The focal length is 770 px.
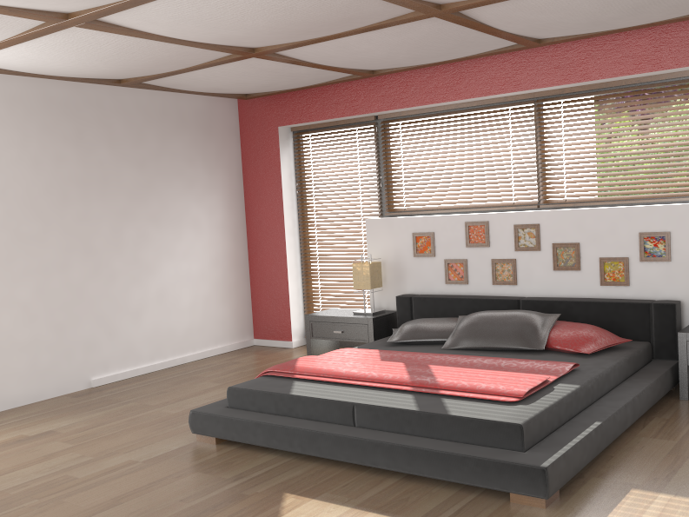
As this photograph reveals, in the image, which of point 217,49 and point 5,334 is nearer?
point 217,49

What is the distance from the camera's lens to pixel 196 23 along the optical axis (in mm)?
4087

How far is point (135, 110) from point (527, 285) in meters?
3.54

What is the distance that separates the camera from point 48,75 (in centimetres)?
540

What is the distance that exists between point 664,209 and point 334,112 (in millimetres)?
2935

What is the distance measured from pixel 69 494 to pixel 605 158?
422cm

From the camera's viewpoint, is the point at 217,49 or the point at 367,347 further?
the point at 367,347

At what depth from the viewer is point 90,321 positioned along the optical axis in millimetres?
6142

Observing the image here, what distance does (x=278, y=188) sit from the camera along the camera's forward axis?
730 cm

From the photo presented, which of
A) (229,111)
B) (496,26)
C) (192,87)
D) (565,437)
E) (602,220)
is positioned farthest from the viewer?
(229,111)

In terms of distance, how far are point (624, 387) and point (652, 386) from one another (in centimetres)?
20

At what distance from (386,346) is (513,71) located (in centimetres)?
228

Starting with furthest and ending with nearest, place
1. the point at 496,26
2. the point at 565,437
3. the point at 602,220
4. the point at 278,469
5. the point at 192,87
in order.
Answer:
1. the point at 192,87
2. the point at 602,220
3. the point at 496,26
4. the point at 278,469
5. the point at 565,437

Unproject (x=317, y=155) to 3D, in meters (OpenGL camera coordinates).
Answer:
(-0.26, 0.97, -7.29)

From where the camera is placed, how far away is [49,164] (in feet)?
19.2

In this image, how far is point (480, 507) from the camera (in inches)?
130

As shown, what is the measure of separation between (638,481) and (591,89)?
3143 mm

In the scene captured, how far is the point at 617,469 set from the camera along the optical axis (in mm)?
3663

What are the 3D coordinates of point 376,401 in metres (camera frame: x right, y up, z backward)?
(0.17, -0.74, -3.98)

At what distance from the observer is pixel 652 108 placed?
5483mm

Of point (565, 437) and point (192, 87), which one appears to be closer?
point (565, 437)

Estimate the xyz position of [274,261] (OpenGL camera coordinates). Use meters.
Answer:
(-0.68, -0.03, -7.41)

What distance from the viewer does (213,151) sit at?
7.24m
